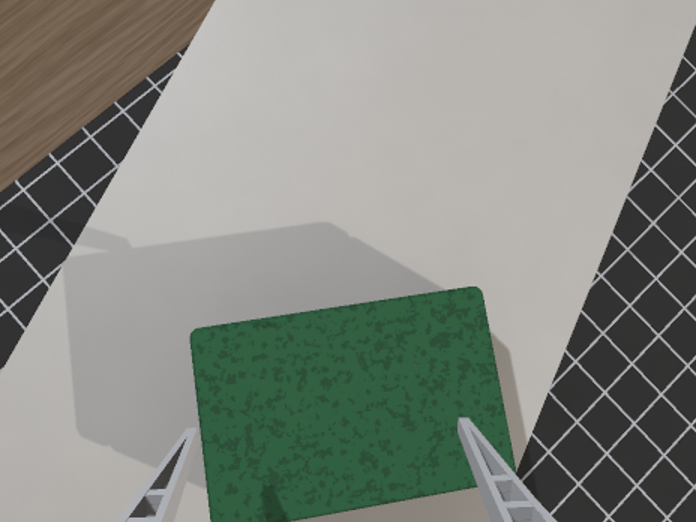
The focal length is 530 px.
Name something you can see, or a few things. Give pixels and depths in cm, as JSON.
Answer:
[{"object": "sponge", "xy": [344, 407], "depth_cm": 18.2}]

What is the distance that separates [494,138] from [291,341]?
0.428 feet

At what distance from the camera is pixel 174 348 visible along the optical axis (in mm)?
214

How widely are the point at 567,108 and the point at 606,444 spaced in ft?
0.486

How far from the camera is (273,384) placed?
0.181 meters

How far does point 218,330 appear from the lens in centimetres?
18.2

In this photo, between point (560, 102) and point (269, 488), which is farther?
point (560, 102)

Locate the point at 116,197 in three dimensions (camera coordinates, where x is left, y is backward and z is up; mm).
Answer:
(98, -221, 27)

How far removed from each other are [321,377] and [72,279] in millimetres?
114

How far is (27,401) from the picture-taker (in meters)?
0.208

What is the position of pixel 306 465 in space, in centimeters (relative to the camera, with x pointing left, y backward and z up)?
(1.4, -17.8, -6.9)

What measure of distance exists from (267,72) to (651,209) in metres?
0.183

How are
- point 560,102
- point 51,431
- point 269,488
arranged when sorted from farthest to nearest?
point 560,102
point 51,431
point 269,488

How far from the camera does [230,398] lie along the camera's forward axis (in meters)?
0.179

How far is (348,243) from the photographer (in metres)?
0.226

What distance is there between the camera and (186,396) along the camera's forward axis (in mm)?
212

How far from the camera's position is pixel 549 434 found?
0.726ft
